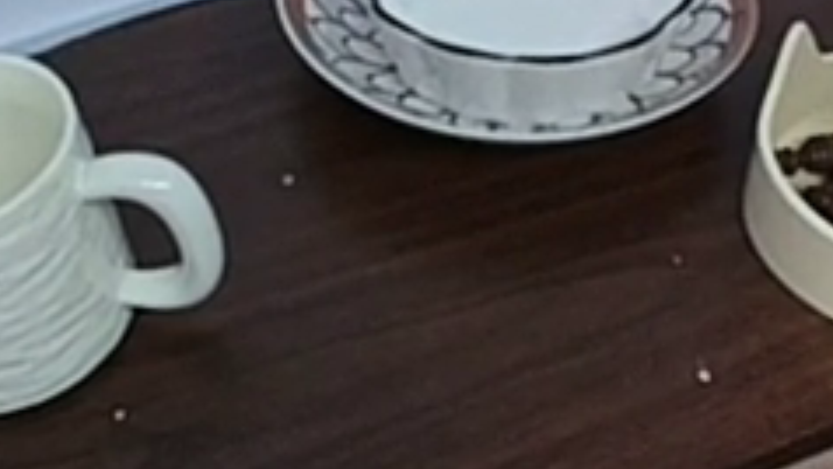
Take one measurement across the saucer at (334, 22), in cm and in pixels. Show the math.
Real span ≈ 20.2 cm
Opposite edges: (278, 3), (754, 3)
Span in pixels = 754 - 278 = 476 px
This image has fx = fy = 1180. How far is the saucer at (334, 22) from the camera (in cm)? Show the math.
Depth = focal length * real span / span in pixels = 1180 * 20.2 / 476 = 50.1 cm
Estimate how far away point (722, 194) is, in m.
0.463
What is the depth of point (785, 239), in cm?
41.9
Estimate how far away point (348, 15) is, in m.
0.469
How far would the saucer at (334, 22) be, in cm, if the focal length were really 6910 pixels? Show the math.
Depth = focal length * real span / span in pixels = 6910 * 20.2 / 476 = 293.2 cm
